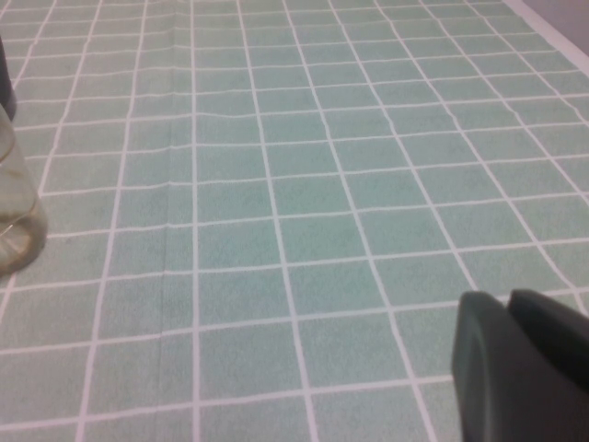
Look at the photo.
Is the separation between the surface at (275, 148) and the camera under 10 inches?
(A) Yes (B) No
B

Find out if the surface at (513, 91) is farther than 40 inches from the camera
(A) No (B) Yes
A

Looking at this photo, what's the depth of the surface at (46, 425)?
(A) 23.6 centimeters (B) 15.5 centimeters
A

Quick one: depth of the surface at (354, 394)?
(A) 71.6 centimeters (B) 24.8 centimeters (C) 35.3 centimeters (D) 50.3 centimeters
B

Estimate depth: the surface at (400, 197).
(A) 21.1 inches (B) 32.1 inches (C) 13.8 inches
C

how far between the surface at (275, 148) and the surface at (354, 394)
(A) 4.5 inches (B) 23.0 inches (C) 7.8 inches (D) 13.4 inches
C

